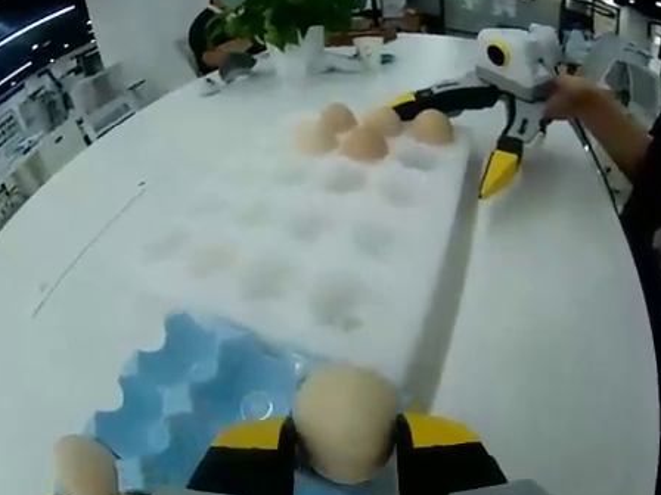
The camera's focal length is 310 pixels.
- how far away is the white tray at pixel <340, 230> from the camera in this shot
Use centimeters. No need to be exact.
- ~20 cm.
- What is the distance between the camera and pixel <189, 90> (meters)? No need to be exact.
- ~0.87 m.
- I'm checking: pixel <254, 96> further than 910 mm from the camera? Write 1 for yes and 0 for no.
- 0
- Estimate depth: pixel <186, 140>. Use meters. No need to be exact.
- ~0.48 m.
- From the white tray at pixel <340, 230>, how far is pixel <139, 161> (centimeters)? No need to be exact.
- ~45 cm.
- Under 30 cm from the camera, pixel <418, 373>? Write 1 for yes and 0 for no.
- 1
